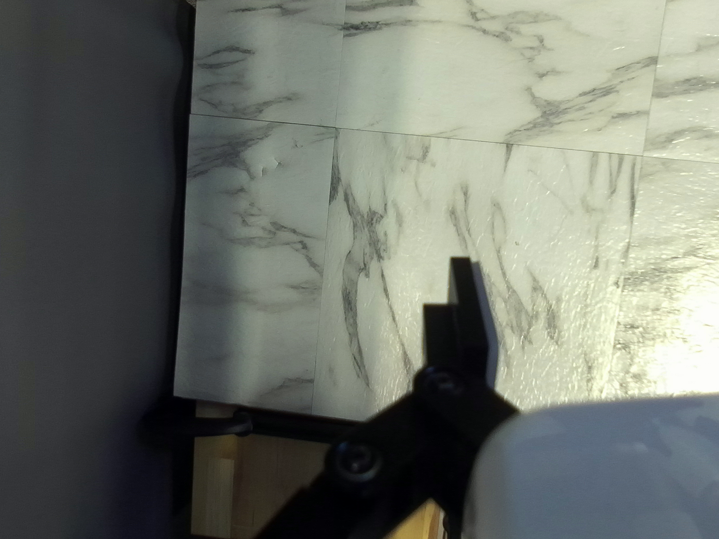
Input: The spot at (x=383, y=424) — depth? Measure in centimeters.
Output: Its depth is about 9.9 centimeters.
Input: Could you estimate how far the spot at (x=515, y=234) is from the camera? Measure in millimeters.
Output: It's roughly 540 millimeters from the lens.
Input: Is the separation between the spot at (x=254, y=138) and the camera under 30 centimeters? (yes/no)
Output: no
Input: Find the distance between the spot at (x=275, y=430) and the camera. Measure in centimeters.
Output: The depth is 59.3 centimeters.
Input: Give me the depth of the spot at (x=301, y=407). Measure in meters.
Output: That's 0.598 meters.
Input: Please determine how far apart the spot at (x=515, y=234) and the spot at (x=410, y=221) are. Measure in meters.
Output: Approximately 0.108 meters.
